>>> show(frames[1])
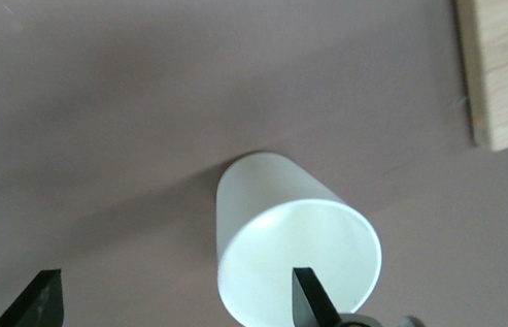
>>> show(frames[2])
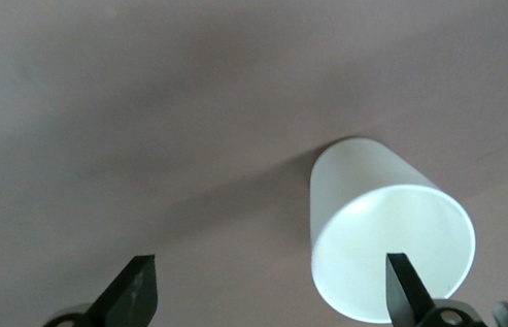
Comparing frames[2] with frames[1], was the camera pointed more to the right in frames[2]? no
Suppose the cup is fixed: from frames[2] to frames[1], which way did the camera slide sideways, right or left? right
